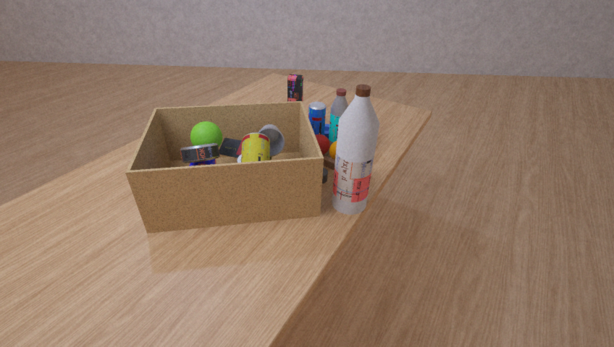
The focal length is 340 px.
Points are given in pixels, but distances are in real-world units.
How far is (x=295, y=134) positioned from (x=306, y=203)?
0.965ft

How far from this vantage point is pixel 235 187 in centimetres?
73.0

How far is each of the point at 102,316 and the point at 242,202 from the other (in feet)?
1.08

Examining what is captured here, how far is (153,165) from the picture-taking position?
82.6 centimetres

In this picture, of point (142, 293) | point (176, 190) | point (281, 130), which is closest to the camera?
point (142, 293)

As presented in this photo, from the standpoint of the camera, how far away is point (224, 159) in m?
1.01

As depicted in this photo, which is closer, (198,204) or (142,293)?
(142,293)

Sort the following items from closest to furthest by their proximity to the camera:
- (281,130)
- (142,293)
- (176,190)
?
(142,293), (176,190), (281,130)

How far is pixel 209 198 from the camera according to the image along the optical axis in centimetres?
73.5

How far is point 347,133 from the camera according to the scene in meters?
0.71

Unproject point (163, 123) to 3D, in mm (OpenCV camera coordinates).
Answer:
(-393, -138, 925)

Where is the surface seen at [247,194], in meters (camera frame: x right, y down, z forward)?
(-0.131, 0.046, 0.746)

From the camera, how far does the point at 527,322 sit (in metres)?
1.27

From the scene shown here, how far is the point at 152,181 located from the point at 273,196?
0.830 ft

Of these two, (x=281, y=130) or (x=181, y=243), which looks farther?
(x=281, y=130)

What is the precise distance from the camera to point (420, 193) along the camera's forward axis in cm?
188.4

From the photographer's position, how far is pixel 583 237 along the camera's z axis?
5.373 feet

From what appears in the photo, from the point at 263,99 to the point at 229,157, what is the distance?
0.45 meters

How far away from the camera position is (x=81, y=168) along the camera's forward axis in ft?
3.14

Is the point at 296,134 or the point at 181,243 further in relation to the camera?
the point at 296,134

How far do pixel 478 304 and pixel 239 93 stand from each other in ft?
4.23

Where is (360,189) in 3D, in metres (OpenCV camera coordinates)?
(0.124, 0.036, 0.786)

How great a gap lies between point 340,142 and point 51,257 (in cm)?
65.3
